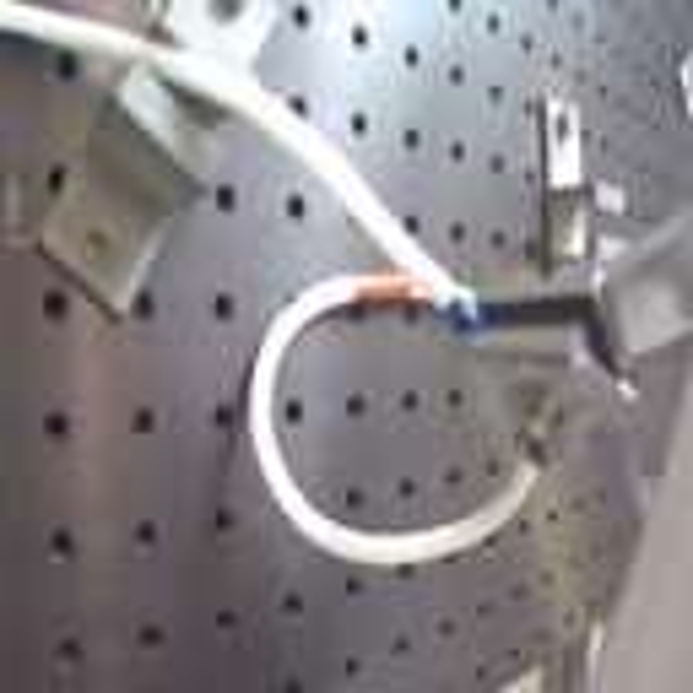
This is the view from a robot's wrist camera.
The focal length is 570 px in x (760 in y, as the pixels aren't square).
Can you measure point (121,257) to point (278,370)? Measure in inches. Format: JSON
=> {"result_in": 2.2}
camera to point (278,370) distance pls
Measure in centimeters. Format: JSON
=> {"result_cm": 17.8}
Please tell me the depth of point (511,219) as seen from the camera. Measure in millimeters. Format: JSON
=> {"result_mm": 244}
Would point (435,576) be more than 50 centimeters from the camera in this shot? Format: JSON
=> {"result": false}
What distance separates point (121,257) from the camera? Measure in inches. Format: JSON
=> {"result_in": 5.7}
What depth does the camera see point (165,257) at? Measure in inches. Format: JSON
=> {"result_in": 6.1}
